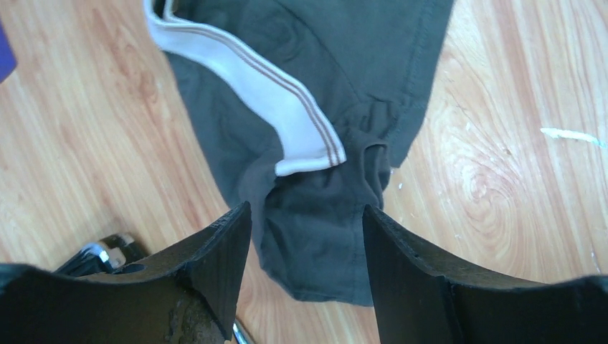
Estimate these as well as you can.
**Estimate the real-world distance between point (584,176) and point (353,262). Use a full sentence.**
Going straight from point (584,176) to point (353,262) covers 14.7 centimetres.

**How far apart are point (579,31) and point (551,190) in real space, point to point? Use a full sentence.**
distance from point (579,31) to point (551,190) is roughly 8.8 centimetres

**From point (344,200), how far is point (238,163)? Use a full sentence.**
Measured in 3D, the distance from point (344,200) to point (238,163) is 8.0 centimetres.

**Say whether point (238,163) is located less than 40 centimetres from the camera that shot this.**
yes

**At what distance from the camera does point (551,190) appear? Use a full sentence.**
The z-distance from the camera to point (551,190) is 18.3 centimetres.

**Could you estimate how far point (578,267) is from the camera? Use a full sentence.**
The distance between the camera and point (578,267) comes out to 18.7 centimetres.

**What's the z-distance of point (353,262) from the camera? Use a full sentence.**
Looking through the camera, point (353,262) is about 21.5 centimetres away.

